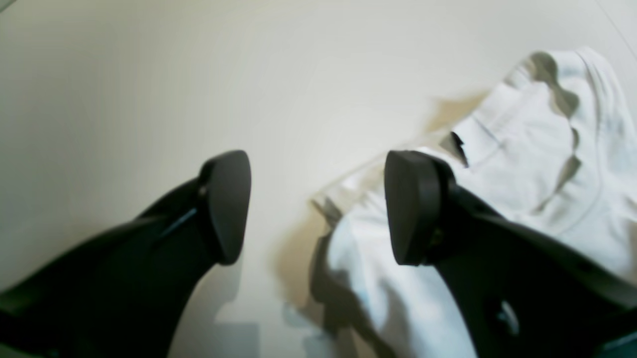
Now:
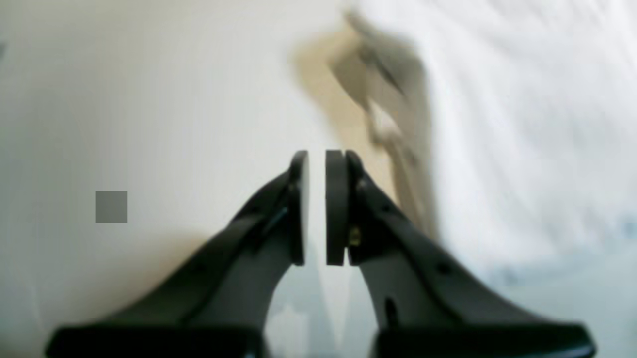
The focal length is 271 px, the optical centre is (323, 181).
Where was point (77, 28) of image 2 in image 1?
[18, 189]
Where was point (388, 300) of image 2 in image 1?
on the gripper
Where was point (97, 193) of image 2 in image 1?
out of view
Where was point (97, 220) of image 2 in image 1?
out of view
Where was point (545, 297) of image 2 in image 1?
out of view
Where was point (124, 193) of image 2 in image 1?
out of view
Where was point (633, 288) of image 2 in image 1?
out of view
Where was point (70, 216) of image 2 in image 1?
out of view
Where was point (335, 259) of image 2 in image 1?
on the gripper
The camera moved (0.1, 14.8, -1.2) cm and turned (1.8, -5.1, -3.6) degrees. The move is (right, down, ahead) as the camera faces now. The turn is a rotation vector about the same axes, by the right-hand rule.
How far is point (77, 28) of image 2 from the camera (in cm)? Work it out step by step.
Same point in image 1: (18, 189)
Lens distortion: too large to triangulate
Estimated depth ≈ 25.9 cm
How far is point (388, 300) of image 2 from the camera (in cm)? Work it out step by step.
Same point in image 1: it moves with the camera, so can't triangulate
Estimated depth ≈ 7.9 cm
